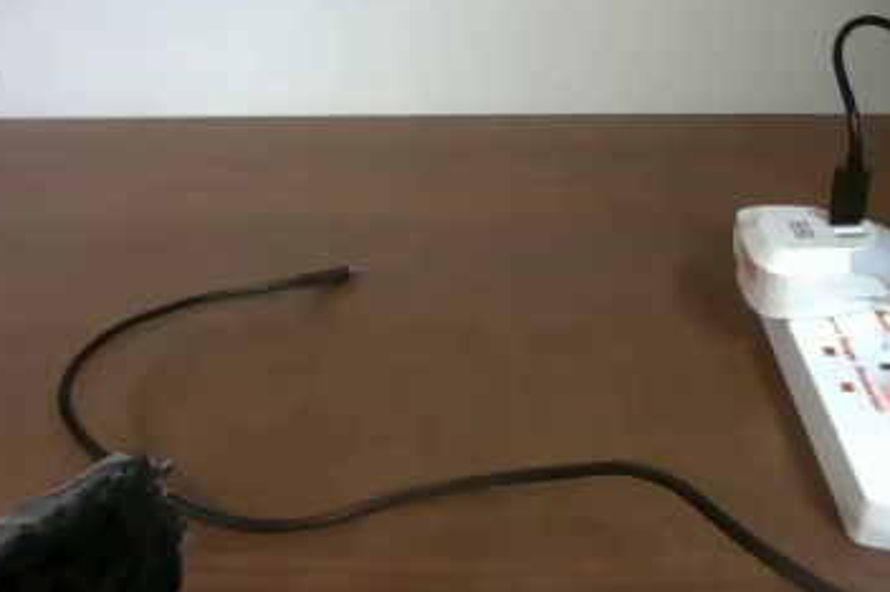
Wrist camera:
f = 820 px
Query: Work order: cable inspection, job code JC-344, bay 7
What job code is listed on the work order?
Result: JC-344
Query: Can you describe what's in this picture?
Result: A black cable lies curved across a brown wooden surface, with a white power strip on the right that has a white adapter and another black cable plugged into it, and a dark gripper tip at the lower left.
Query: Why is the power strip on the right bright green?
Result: It isn't green; it's white.
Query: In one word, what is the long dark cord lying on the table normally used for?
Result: Connecting
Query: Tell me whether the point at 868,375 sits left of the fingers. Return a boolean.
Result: false
